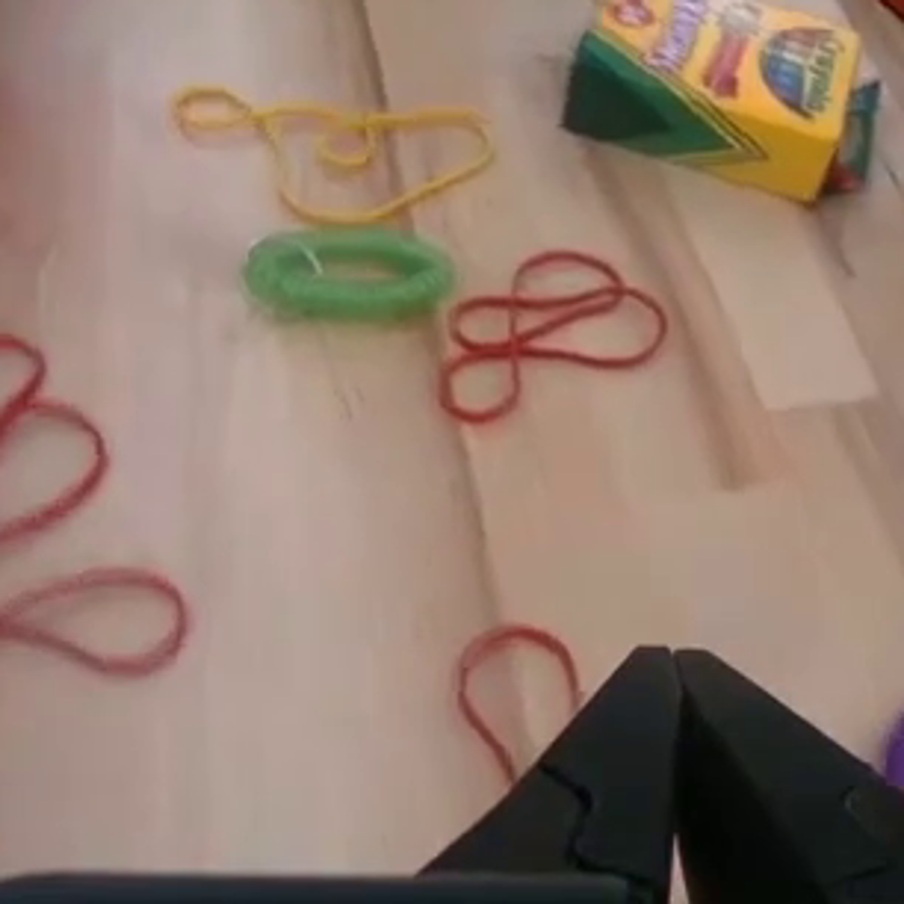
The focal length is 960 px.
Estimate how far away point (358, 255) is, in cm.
29.9
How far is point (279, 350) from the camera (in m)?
0.279
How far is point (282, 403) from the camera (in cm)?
27.0
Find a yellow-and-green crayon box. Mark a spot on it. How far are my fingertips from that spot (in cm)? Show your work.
Where the fingertips would meet: at (688, 685), depth ≈ 10.9 cm
Yellow-and-green crayon box: at (716, 84), depth ≈ 33.2 cm
Ahead = object depth - fingertip depth = 33.2 - 10.9 = 22.3 cm
Right of the fingertips ≈ 3.1 cm
Down from the fingertips ≈ -17.1 cm
Straight-line distance = √(ahead² + right² + down²) = √(22.3² + 3.1² + (-17.1)²) = 28.3 cm
